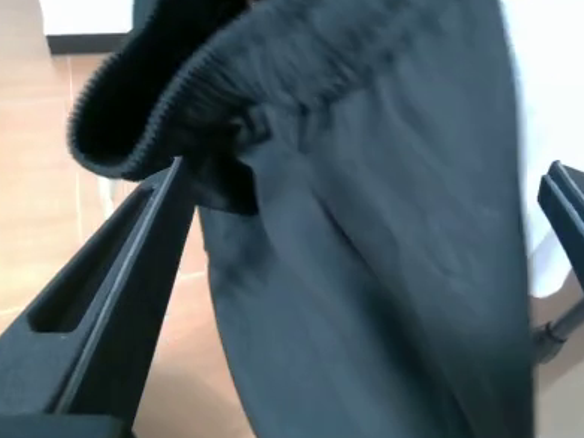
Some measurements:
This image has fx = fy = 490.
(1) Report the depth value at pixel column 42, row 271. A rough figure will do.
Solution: 128 centimetres.
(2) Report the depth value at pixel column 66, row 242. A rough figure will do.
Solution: 134 centimetres.
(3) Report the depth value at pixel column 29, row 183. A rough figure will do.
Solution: 143 centimetres.
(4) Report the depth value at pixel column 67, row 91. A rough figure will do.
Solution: 169 centimetres.
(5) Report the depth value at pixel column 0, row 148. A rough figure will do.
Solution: 149 centimetres.
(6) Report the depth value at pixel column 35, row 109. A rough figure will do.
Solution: 161 centimetres.
